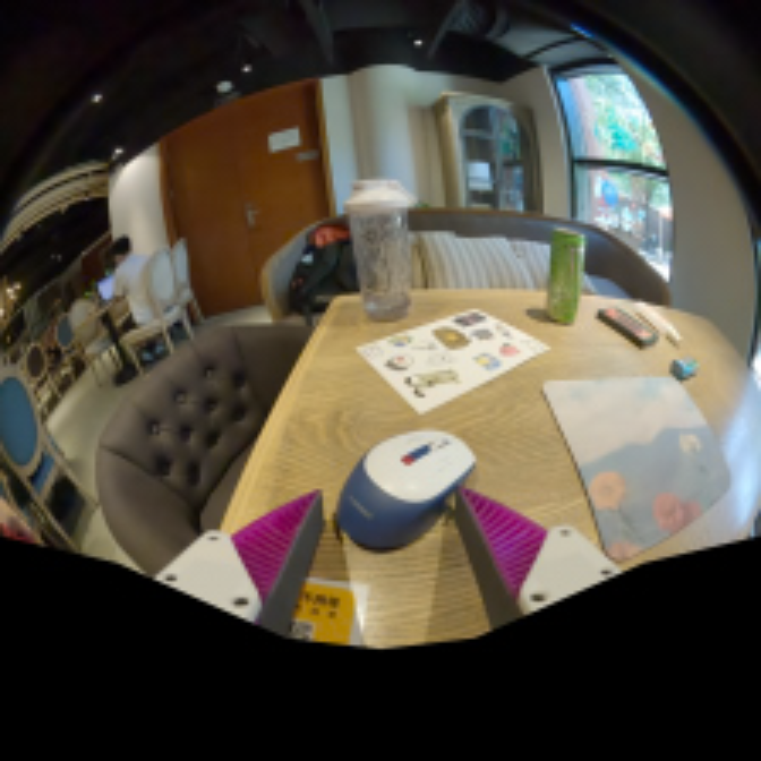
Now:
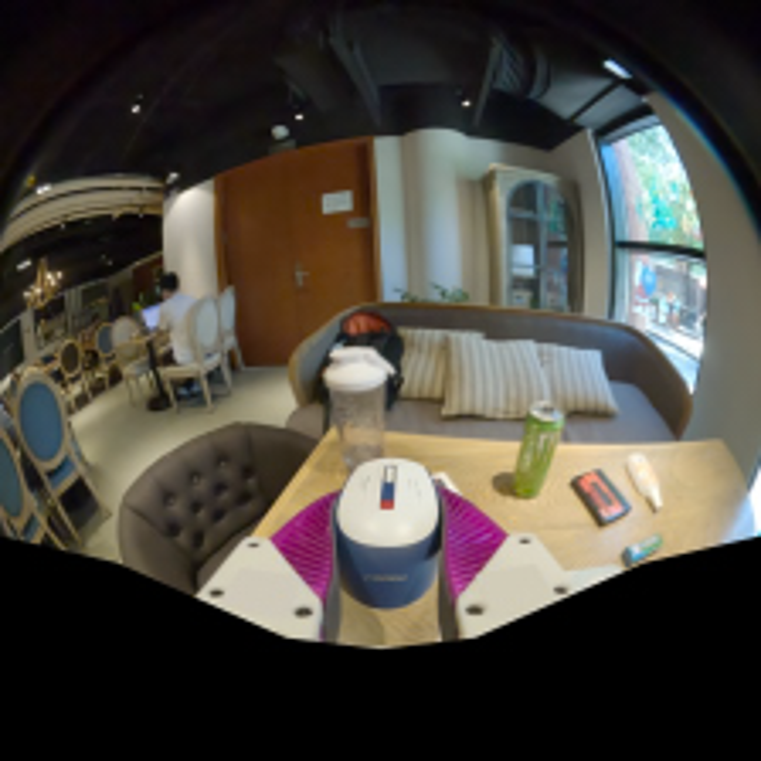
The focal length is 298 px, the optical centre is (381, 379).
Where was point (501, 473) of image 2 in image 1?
[532, 308]
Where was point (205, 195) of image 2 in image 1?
[149, 160]
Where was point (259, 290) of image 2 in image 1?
[211, 237]
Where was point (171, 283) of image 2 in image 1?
[123, 247]
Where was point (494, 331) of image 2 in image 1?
[464, 230]
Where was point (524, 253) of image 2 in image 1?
[480, 168]
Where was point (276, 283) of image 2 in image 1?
[227, 227]
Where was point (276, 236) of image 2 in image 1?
[224, 181]
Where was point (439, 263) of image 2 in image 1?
hidden
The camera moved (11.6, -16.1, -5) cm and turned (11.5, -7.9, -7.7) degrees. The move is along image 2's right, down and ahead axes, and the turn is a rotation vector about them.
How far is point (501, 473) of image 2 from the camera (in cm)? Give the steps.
In image 1: (532, 308)
Lens distortion: too large to triangulate
Depth ~ 48.2 cm
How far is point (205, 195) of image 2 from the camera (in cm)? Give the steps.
In image 1: (149, 160)
Lens distortion: too large to triangulate
Depth ~ 258.3 cm
